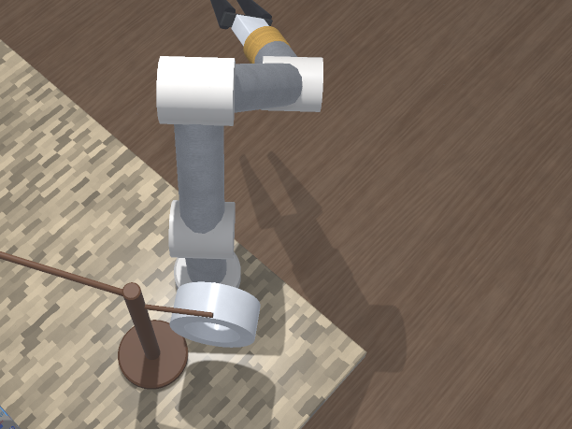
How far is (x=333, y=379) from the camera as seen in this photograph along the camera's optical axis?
1.186 meters

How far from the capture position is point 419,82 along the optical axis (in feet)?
7.874

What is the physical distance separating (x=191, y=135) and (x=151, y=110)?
142.4 centimetres

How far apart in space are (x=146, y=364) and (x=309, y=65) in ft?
1.653

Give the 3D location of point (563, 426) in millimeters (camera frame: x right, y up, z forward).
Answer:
(672, -515, 1944)

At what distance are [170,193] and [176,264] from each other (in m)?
0.151

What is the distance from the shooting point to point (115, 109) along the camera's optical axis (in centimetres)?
230.6

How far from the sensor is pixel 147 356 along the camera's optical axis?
1161 millimetres

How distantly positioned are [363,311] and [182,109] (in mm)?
1262

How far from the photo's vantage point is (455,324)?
2.050 meters

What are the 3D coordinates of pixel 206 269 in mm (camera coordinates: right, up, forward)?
(-117, -81, 1143)

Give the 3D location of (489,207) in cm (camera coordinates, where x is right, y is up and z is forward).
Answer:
(56.5, 2.1, 221.4)

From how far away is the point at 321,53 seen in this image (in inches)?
95.87

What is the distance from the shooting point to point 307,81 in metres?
1.117

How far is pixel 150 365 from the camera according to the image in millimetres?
1166

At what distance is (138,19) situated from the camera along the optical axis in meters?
2.467
